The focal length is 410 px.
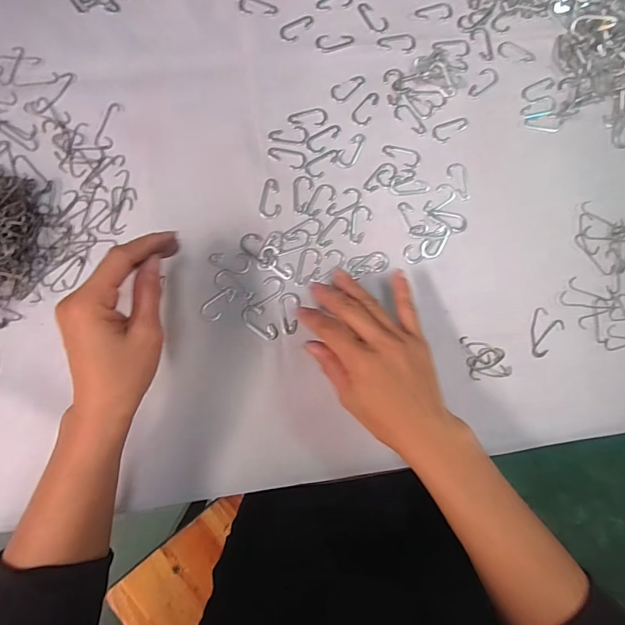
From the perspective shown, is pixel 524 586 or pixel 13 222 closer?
pixel 524 586

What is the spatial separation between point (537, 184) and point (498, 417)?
0.724 feet

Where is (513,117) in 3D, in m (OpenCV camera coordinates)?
(0.194, -0.188, 0.393)

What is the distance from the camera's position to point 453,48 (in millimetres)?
398

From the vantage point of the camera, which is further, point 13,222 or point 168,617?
point 168,617

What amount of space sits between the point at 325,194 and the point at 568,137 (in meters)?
0.240

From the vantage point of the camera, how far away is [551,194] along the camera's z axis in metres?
0.385

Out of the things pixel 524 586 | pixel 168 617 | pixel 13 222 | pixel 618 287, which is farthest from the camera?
pixel 168 617

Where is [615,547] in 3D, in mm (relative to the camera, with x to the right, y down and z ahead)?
(810, 628, 1090)

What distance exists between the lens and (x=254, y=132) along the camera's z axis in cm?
38.0

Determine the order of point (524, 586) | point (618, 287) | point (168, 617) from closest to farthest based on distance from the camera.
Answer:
point (524, 586) < point (618, 287) < point (168, 617)

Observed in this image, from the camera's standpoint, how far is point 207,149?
1.236ft

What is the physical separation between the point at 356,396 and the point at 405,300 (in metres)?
0.089

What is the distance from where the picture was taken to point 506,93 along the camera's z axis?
0.395 metres

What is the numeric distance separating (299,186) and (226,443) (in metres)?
0.238

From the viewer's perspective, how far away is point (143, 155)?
373 mm

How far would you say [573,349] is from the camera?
0.369m

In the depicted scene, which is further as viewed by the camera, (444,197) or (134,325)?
(444,197)

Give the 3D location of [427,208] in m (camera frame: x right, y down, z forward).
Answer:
(0.108, -0.097, 0.380)

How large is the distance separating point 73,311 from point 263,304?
0.152 m

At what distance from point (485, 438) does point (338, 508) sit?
0.472 ft

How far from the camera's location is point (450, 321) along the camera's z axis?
1.209 ft

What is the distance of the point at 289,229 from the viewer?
14.62 inches
